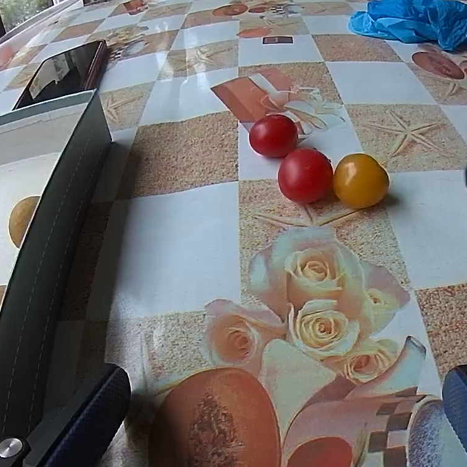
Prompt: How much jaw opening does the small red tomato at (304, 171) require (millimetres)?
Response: 22 millimetres

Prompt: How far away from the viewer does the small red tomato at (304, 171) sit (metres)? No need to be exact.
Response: 0.15 metres

